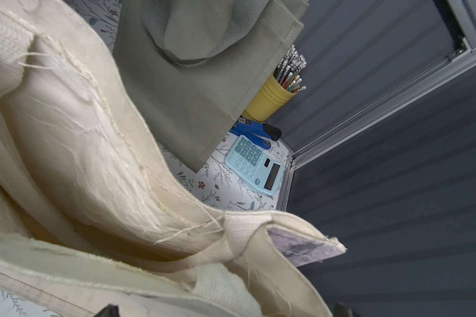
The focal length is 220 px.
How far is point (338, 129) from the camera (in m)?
0.661
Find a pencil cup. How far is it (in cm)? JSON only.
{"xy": [273, 96], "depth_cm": 53.5}
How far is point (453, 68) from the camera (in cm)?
47.2
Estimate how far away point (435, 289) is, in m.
0.309
